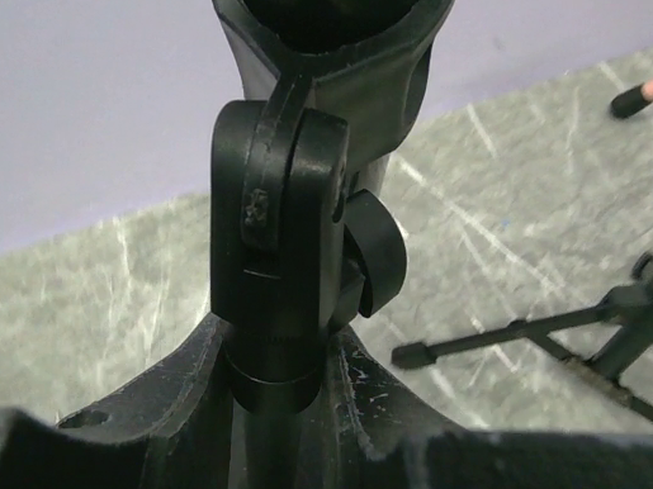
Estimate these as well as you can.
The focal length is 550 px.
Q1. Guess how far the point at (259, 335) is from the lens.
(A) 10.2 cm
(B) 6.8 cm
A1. A

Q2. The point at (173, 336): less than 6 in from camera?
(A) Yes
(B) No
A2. B

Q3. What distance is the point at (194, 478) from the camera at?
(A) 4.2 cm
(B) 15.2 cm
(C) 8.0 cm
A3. C

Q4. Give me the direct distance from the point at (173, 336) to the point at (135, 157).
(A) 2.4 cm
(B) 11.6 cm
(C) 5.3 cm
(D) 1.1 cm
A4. B

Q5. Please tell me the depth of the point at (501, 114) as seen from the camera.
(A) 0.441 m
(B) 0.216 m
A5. A

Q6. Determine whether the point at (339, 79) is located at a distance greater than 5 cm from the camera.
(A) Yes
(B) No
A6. A

